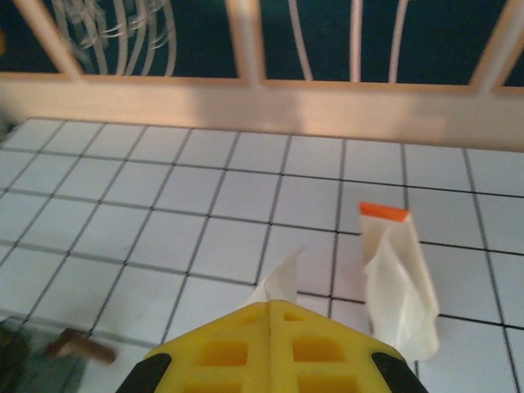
Question: Determine whether the orange filter packet at pixel (393, 279) is narrower than 90 mm.
Answer: Yes.

Question: Depth to the orange filter packet at pixel (393, 279), please. Measure in millimeters.
Answer: 315

Question: How long is the orange filter packet at pixel (393, 279) in actual size, in millimeters?
Answer: 178

